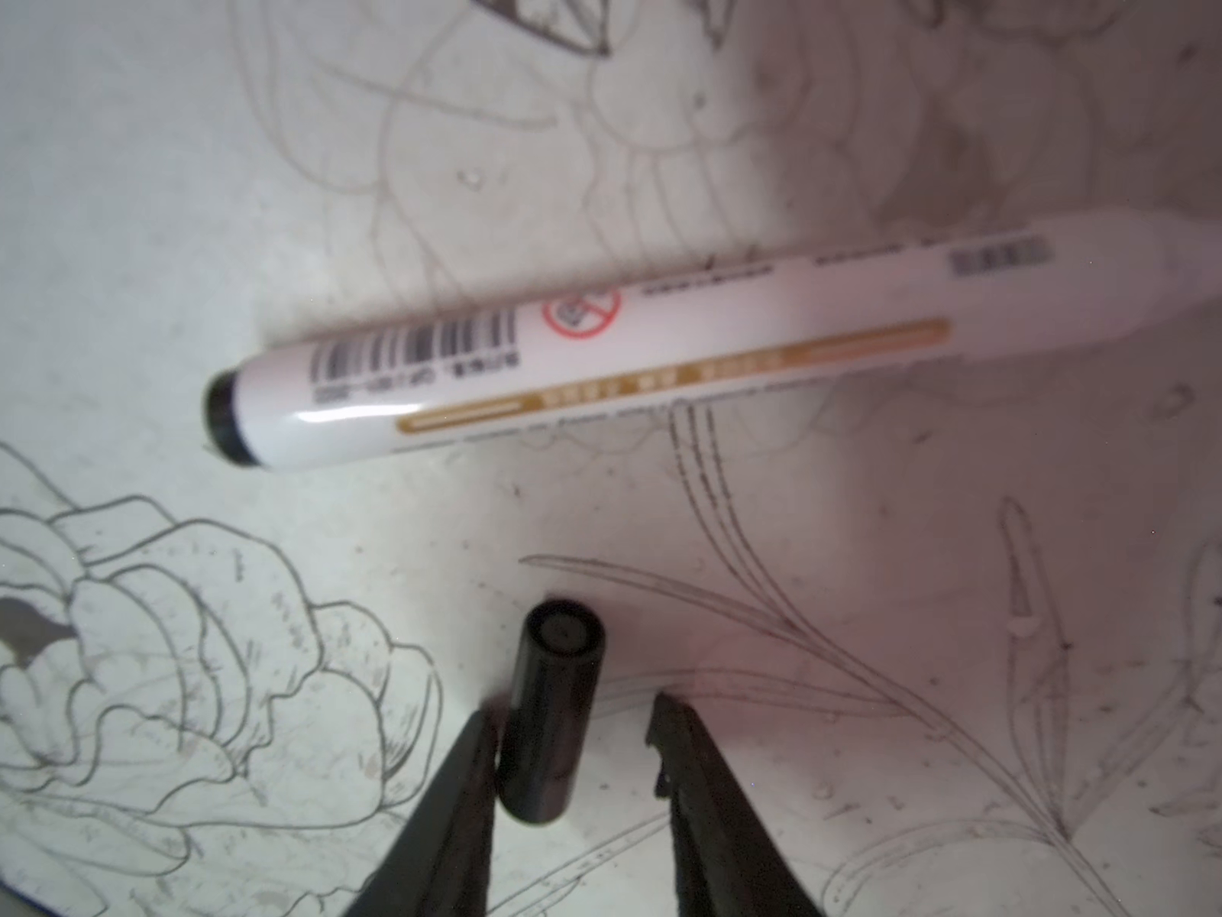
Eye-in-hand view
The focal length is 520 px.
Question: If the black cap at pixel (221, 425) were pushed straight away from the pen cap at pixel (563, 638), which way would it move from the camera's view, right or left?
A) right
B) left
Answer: B

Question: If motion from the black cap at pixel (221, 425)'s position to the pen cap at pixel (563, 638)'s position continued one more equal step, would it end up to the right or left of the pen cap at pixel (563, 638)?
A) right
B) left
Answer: A

